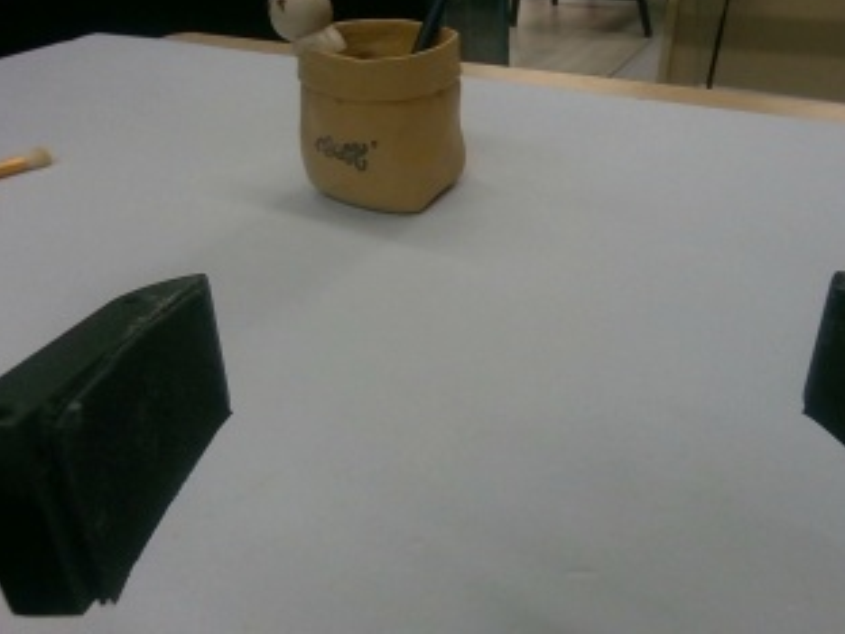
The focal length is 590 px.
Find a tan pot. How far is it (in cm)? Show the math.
Pixel: (383, 150)
Edge pixels: (300, 119), (457, 113)
Apparent span = √((457 - 300)² + (119 - 113)²) = 157 px
Physical span ≈ 7.8 cm
Distance from the camera = focal length · physical span / apparent span = 590 · 7.8 / 157 = 29.3 cm
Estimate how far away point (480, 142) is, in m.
0.369
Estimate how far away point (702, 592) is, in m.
0.142
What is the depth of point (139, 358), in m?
0.068
